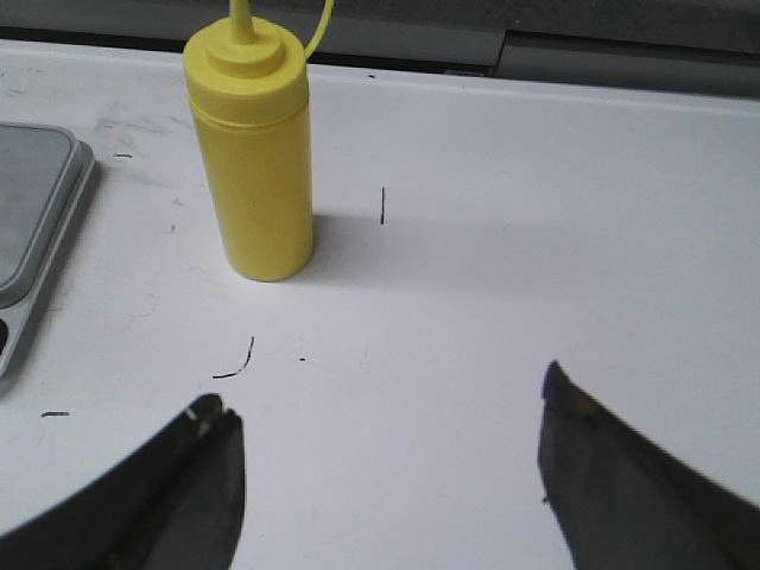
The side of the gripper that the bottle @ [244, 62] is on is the left.
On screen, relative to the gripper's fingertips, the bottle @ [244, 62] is higher.
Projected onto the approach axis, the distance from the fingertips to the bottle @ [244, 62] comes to 19 centimetres.
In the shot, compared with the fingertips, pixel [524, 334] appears higher.
